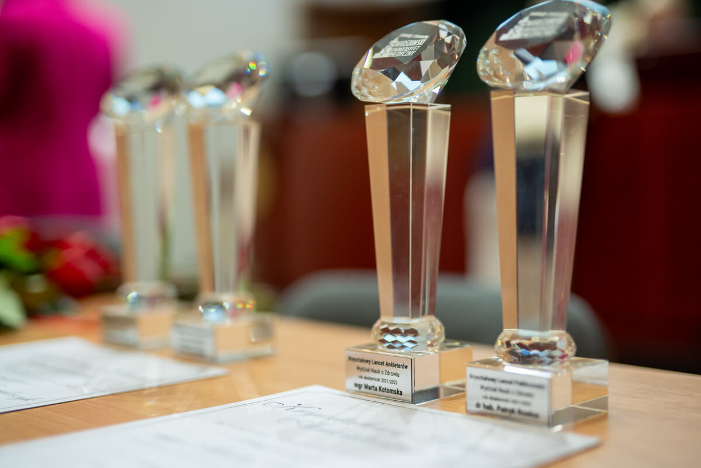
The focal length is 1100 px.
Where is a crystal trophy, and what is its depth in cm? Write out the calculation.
Location: (407, 214)
Opposite edges: (404, 399), (413, 23)
Span in the image = √((413 − 404)² + (399 − 23)²) = 376 px
Actual span ≈ 26.2 cm
Distance = focal length × actual span / span in the image = 1100 × 26.2 / 376 = 76.6 cm
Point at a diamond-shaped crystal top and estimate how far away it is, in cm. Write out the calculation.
Location: (409, 63)
Opposite edges: (353, 92), (464, 34)
Span in the image = √((464 − 353)² + (92 − 34)²) = 125 px
Actual span ≈ 8.5 cm
Distance = focal length × actual span / span in the image = 1100 × 8.5 / 125 = 74.8 cm
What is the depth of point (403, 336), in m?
0.776
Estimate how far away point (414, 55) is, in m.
0.741
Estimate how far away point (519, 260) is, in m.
0.729
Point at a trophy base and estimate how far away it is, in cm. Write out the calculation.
Location: (539, 391)
Opposite edges: (466, 389), (607, 392)
Span in the image = √((607 − 466)² + (392 − 389)²) = 141 px
Actual span ≈ 9.1 cm
Distance = focal length × actual span / span in the image = 1100 × 9.1 / 141 = 71.0 cm
